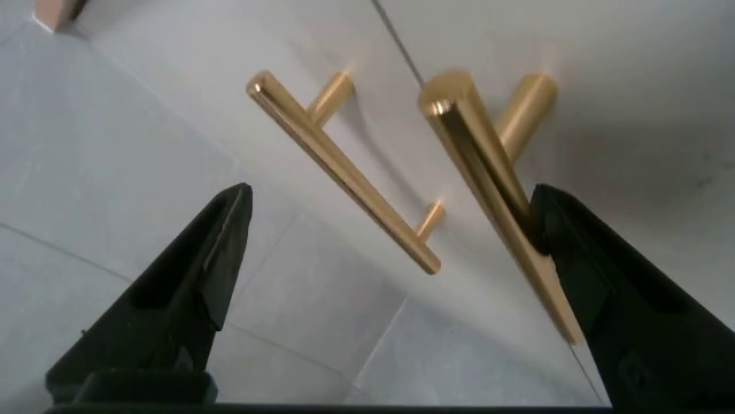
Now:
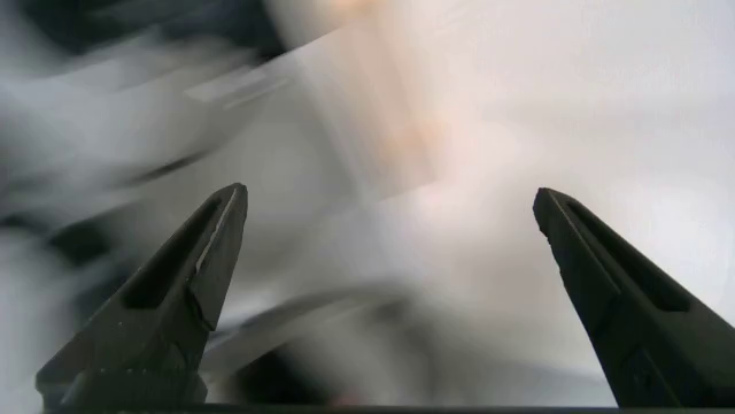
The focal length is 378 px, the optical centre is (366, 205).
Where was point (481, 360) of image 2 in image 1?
out of view
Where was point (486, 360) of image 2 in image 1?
out of view
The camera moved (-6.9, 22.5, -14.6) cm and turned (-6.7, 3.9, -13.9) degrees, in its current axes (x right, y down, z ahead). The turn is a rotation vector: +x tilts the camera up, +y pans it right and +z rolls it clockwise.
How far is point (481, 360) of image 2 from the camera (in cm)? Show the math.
Match in image 1: out of view, so can't triangulate
Depth: about 68.3 cm
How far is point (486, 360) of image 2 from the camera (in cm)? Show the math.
Match in image 1: out of view, so can't triangulate
Depth: about 68.0 cm
